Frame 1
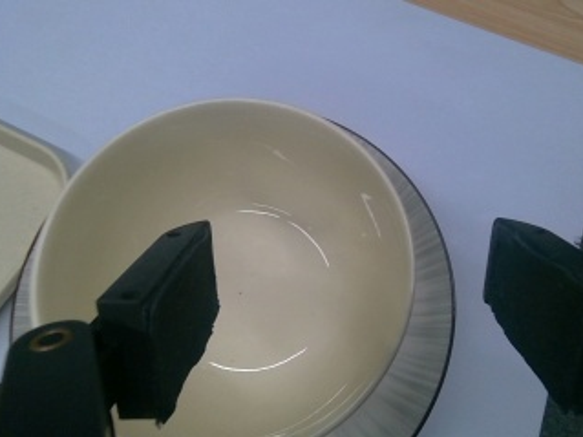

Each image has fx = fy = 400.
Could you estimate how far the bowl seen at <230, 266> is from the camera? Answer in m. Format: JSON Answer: {"answer_m": 0.196}
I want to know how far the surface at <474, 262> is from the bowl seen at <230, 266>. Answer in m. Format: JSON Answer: {"answer_m": 0.125}
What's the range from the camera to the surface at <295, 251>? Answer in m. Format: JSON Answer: {"answer_m": 0.194}
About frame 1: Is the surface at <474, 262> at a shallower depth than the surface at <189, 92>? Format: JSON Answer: {"answer": true}
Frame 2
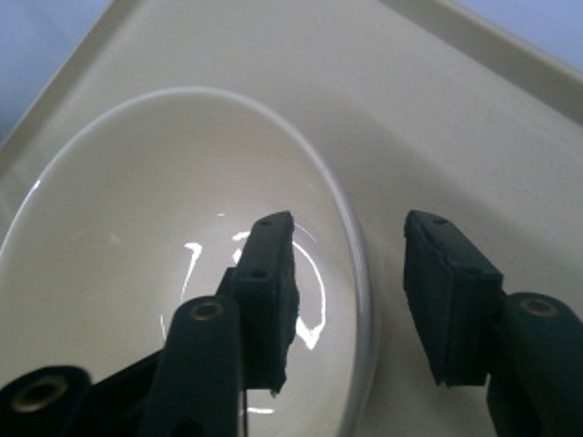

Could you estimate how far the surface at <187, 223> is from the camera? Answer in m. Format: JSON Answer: {"answer_m": 0.164}
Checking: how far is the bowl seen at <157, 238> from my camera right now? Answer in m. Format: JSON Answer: {"answer_m": 0.162}
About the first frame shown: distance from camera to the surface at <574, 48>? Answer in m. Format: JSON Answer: {"answer_m": 0.276}
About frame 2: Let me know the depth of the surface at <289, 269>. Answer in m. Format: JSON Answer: {"answer_m": 0.087}
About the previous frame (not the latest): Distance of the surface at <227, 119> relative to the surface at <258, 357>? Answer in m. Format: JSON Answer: {"answer_m": 0.105}
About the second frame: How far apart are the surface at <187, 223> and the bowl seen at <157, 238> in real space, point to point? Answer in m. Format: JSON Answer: {"answer_m": 0.013}
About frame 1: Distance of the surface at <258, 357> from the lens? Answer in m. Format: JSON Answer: {"answer_m": 0.181}
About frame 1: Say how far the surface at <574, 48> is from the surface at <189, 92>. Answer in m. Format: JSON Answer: {"answer_m": 0.275}
